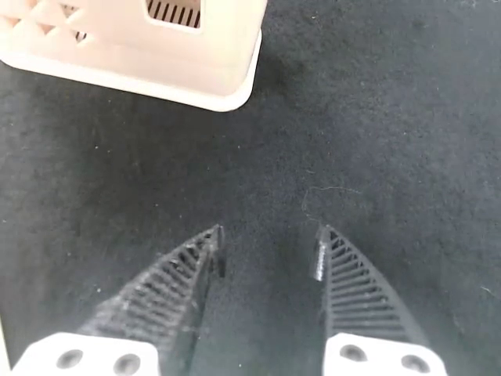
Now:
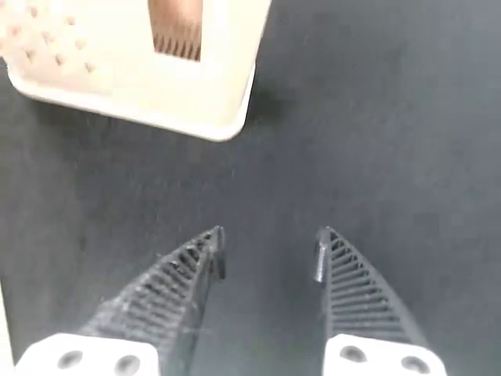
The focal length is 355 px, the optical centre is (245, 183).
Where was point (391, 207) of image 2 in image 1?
[412, 188]
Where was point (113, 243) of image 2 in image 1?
[110, 229]
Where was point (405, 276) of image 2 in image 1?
[426, 263]
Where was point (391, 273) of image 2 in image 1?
[411, 260]
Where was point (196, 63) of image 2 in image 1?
[195, 29]
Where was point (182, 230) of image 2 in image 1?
[184, 215]
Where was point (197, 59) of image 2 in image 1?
[197, 25]
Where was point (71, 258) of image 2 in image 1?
[66, 245]
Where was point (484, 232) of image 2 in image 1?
out of view
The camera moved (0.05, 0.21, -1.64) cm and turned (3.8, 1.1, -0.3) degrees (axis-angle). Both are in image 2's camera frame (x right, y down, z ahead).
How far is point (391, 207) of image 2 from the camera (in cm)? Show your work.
Same point in image 1: (412, 188)
Lens distortion: small
Corrected for the turn = (412, 188) rotated by (-3.8, -1.1, 0.3) degrees = (404, 212)
Disparity in x = 404 - 391 = 13 px
Pixels from centre = 404 - 245 = 159 px
Depth = (focal length · move right - pixels from centre · move ahead) / disparity = (355 · 0.05 - 159 · (-1.64)) / 13 = (17.75 - (-260.76)) / 13 = 278.51 / 13 = 21.4 cm
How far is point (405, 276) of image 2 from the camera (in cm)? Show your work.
Same point in image 1: (426, 263)
Lens distortion: small
Corrected for the turn = (426, 263) rotated by (-3.8, -1.1, 0.3) degrees = (420, 288)
Disparity in x = 420 - 405 = 15 px
Pixels from centre = 420 - 245 = 175 px
Depth = (focal length · move right - pixels from centre · move ahead) / disparity = (355 · 0.05 - 175 · (-1.64)) / 15 = (17.75 - (-287)) / 15 = 304.75 / 15 = 20.3 cm
